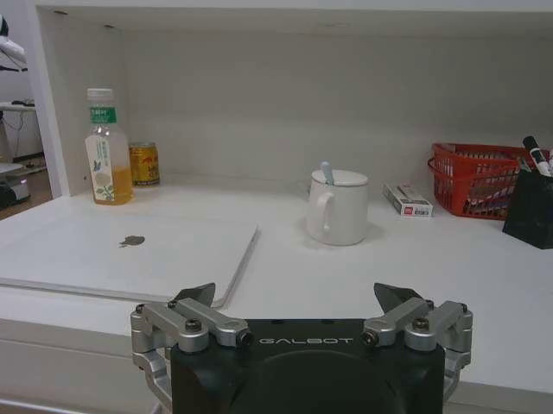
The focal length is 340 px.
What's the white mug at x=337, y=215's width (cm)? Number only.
8.5
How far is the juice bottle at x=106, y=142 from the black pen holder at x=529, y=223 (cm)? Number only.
70.2
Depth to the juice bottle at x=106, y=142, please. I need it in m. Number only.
0.578
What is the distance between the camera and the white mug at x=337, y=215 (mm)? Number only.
481
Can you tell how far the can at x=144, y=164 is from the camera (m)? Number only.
0.705
